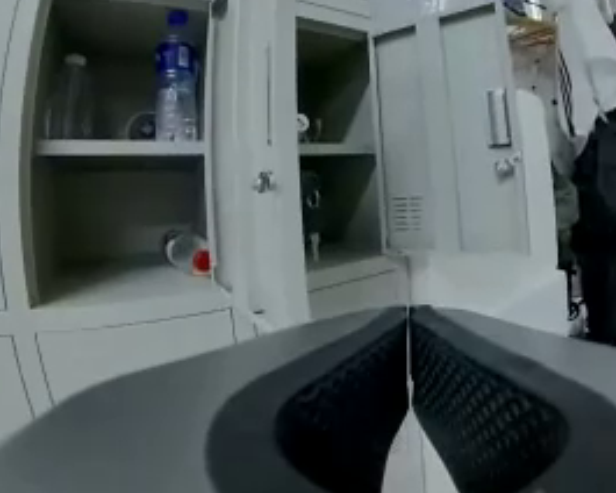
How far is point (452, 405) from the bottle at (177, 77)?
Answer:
23.5 in
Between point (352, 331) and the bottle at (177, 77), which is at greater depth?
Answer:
The bottle at (177, 77)
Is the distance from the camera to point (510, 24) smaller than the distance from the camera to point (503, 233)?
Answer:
No
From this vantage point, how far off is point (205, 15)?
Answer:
20.6 in
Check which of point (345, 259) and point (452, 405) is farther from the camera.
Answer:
Point (345, 259)
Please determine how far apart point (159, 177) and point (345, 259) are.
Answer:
18.2 in
